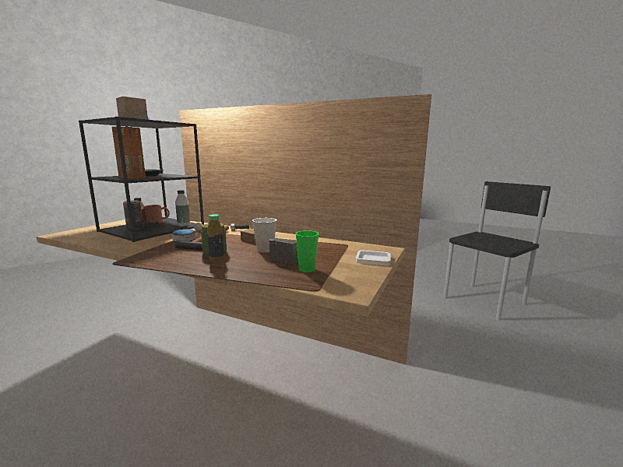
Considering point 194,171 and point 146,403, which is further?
point 194,171

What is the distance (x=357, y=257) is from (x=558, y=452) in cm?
104.3

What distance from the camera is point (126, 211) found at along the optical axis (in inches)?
52.91

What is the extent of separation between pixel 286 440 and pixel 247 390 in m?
0.324

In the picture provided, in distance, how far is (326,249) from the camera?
1.143 metres

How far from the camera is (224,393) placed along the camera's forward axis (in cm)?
141.1

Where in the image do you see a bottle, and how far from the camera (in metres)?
[182,209], 1.439 metres

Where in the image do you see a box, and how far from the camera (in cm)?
(131, 107), 120.9 cm

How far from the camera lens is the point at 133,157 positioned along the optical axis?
1.241 m

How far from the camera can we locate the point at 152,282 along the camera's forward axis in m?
2.596

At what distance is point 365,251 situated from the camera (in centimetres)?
108.8

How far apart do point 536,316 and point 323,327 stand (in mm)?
1474

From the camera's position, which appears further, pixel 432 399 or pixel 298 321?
pixel 298 321

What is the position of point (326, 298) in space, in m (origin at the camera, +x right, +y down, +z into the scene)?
(0.037, 0.158, 0.767)

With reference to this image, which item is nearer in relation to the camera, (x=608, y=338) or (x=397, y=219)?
(x=397, y=219)

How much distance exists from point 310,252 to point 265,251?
25.5 centimetres

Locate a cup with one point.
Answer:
(264, 233)

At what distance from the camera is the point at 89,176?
131.7 centimetres

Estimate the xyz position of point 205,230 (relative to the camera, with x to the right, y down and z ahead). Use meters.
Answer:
(-0.350, -0.009, 1.045)

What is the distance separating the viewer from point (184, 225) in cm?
145.7

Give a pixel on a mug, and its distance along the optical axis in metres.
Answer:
(155, 213), 1.484 metres
